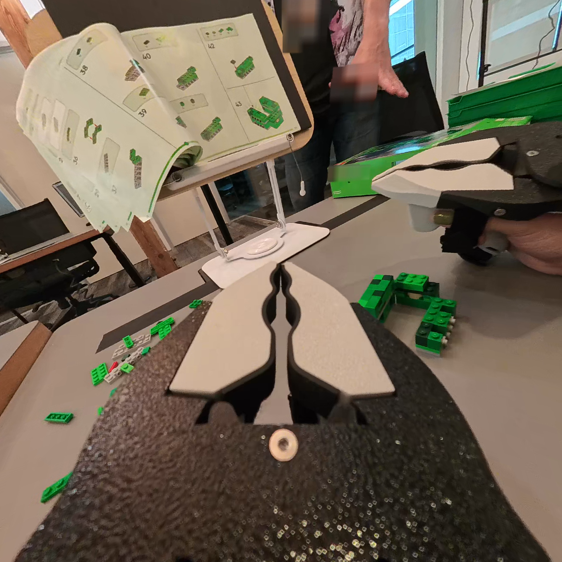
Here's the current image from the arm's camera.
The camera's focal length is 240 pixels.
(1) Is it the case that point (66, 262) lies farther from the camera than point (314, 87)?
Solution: yep
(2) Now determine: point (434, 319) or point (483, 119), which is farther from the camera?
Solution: point (483, 119)
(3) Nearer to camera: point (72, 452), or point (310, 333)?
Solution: point (310, 333)
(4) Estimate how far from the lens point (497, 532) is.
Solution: 0.041 m
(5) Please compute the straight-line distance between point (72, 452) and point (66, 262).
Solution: 1.507 m
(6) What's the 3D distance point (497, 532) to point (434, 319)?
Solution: 0.163 m
